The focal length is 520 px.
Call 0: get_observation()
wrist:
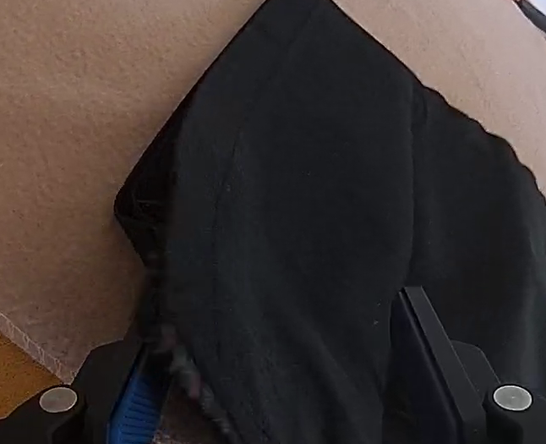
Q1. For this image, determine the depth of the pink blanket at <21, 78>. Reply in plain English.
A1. I'd estimate 13.9 cm.

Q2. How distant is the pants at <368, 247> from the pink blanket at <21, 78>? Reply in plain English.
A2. approx 12.4 cm

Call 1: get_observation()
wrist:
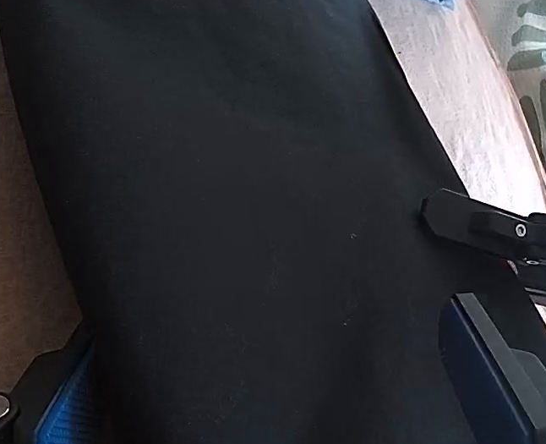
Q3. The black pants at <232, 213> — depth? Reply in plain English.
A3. Estimated at 13.5 cm.

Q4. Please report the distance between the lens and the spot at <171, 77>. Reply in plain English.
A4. I'd estimate 13.2 cm.

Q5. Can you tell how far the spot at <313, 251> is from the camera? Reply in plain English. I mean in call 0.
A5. About 16.2 cm from the camera.

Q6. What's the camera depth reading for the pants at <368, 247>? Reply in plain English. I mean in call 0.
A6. Its depth is about 17.4 cm.

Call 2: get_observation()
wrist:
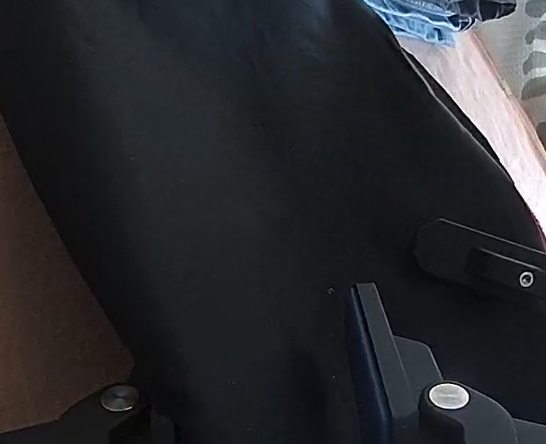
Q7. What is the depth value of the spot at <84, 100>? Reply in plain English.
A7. Approximately 11.6 cm.

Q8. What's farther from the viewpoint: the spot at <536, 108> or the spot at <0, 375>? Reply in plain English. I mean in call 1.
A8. The spot at <536, 108> is the more distant one.

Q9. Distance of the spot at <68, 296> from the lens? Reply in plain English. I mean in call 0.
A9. It's roughly 12.2 cm from the lens.

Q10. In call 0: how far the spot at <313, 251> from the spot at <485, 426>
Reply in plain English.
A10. Around 9.4 cm.

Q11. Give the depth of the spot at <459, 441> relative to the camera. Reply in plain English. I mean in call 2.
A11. Depth: 7.1 cm.

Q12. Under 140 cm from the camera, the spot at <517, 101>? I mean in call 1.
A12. yes

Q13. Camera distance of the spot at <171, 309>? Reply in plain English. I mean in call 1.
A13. 11.2 cm or so.

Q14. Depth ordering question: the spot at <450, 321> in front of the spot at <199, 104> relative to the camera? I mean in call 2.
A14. no

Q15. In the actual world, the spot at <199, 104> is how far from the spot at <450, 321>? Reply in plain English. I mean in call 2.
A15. Estimated: 10.6 cm.

